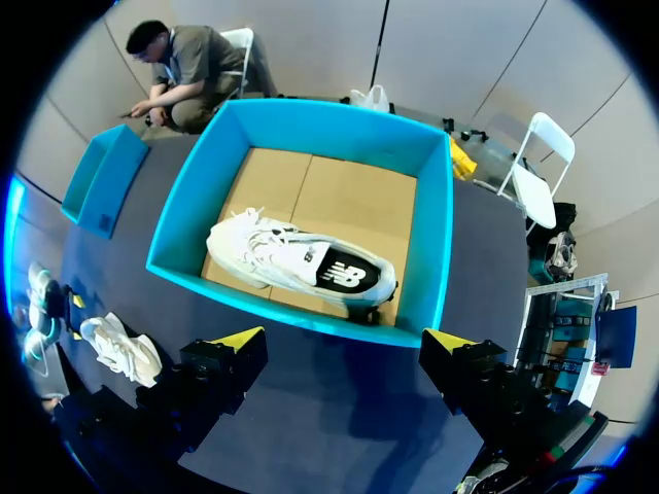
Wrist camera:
| more distant: the black foam insole or the white tongue | black foam insole |
| distance from camera to the box at (392,143) (millimeters) | 322 |
| est. distance the white tongue at (301,257) to the box at (392,143) (millimeters) | 241 |
| estimated width of the shoe at (264,251) (millimeters) | 72 |
